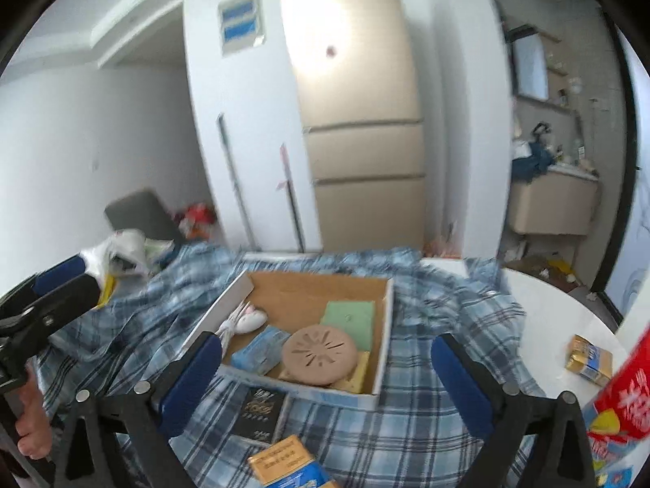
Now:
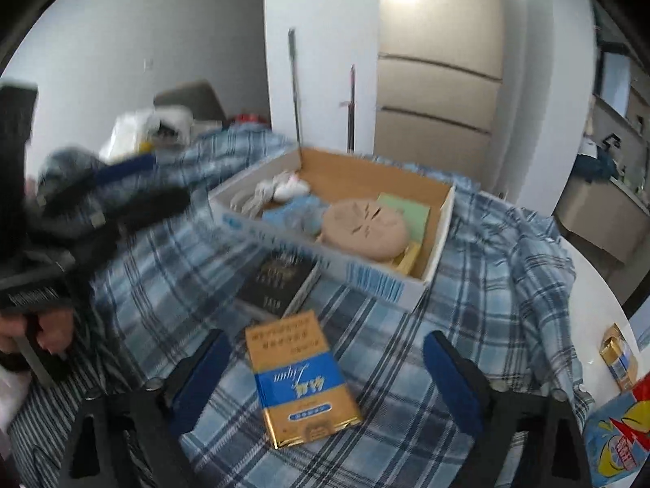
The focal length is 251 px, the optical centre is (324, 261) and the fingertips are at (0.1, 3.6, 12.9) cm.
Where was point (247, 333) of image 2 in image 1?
[251, 460]
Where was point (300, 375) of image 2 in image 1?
[297, 481]
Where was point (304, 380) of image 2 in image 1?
[301, 484]
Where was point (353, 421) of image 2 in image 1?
out of view
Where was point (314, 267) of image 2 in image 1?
[286, 396]
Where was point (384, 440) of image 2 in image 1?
out of view
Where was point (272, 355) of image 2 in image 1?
[273, 471]
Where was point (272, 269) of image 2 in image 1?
[254, 406]
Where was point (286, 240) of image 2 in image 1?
[258, 380]
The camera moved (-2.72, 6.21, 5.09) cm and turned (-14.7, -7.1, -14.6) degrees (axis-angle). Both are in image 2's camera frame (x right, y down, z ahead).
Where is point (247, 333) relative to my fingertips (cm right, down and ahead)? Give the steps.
In image 1: (251, 460)
Lens distortion: too large to triangulate
Depth ≈ 16.6 cm
Right of the camera ≈ -5.4 cm
Down from the camera ≈ 5.0 cm
From the fingertips = (right, down, depth) − fingertips = (-5.4, 5.0, 16.6) − (0.1, 3.6, 12.9) = (-5.5, 1.4, 3.7) cm
Between the fingers? no
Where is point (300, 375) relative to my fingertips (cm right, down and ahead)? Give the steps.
In image 1: (297, 481)
Lens distortion: too large to triangulate
Depth ≈ 14.6 cm
Right of the camera ≈ -1.5 cm
Down from the camera ≈ 7.1 cm
From the fingertips = (right, down, depth) − fingertips = (-1.5, 7.1, 14.6) − (0.1, 3.6, 12.9) = (-1.6, 3.5, 1.7) cm
Between the fingers? no
